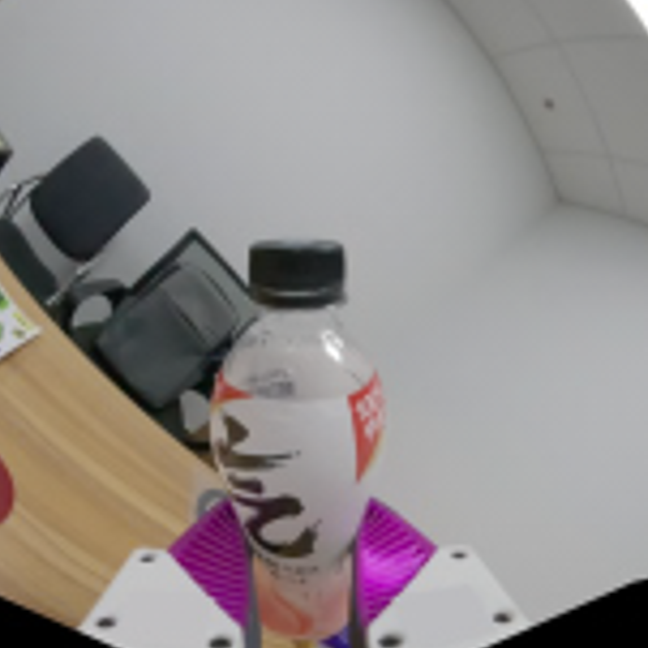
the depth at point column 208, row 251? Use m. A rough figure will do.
The depth is 1.2 metres.
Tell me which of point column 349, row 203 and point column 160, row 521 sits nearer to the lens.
Looks like point column 160, row 521.
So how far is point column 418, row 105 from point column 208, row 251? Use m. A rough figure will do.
Approximately 1.2 metres.
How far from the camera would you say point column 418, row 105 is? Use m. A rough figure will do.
It's 1.5 metres away.
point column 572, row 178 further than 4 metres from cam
No.
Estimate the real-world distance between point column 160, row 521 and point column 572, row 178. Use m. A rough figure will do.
Best guess: 2.3 metres.
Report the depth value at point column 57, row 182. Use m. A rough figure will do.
It's 1.0 metres away.
